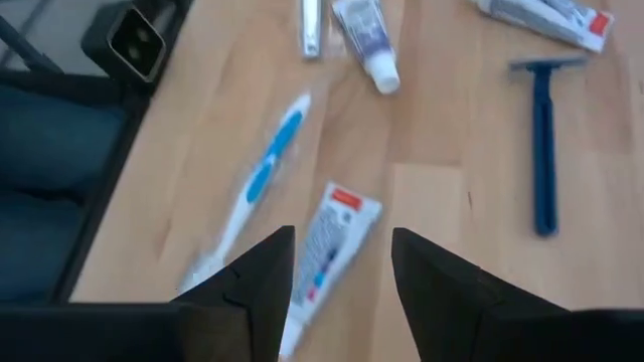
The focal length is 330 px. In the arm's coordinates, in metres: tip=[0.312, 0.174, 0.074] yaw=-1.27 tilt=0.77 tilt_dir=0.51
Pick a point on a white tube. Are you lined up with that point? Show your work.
White tube: at (327, 246)
Spot straight below the gripper: (367, 272)
Error right in the picture ≈ -0.021 m
Error up in the picture ≈ 0.013 m
Picture right, in the arm's axes = (cos(yaw), sin(yaw)) = (cos(-1.27), sin(-1.27)) = (0.296, -0.955)
Picture up, in the arm's axes = (-sin(yaw), cos(yaw)) = (0.955, 0.296)
Move = error right × picture right + error up × picture up = -0.021 × (0.296, -0.955) + 0.013 × (0.955, 0.296) = (0.006, 0.024) m
Target = tip + move = (0.312, 0.174) + (0.006, 0.024) = (0.318, 0.198) m
Distance to move = √(0.006² + 0.024²) = 0.025 m
Lined up (within 0.02 m)? 0.025 ≥ 0.02, so no
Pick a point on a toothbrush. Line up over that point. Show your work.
Toothbrush: at (257, 191)
Spot straight below the gripper: (367, 272)
Error right in the picture ≈ -0.067 m
Error up in the picture ≈ 0.050 m
Picture right, in the arm's axes = (cos(yaw), sin(yaw)) = (cos(-1.27), sin(-1.27)) = (0.296, -0.955)
Picture up, in the arm's axes = (-sin(yaw), cos(yaw)) = (0.955, 0.296)
Move = error right × picture right + error up × picture up = -0.067 × (0.296, -0.955) + 0.050 × (0.955, 0.296) = (0.028, 0.079) m
Target = tip + move = (0.312, 0.174) + (0.028, 0.079) = (0.340, 0.253) m
Distance to move = √(0.028² + 0.079²) = 0.084 m
Lined up before the move (within 0.02 m)? 0.084 ≥ 0.02, so no
